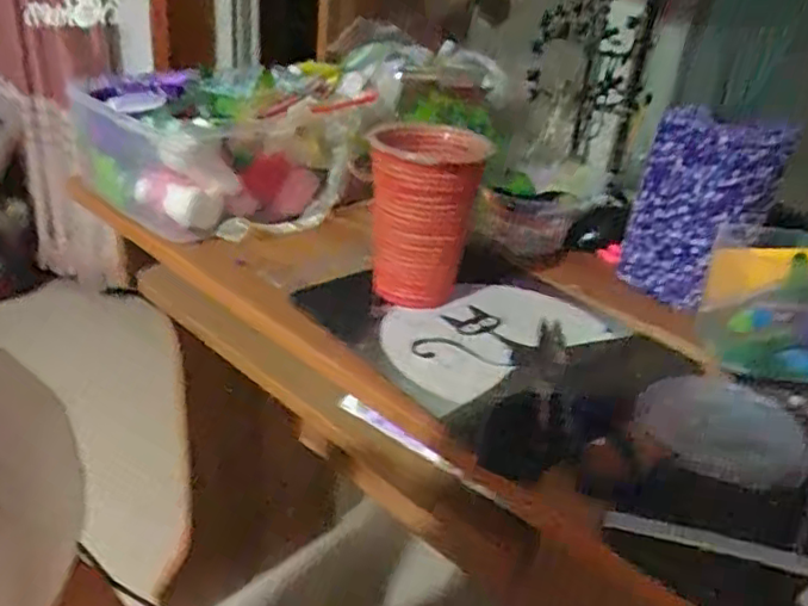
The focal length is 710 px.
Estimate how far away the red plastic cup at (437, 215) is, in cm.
53.9
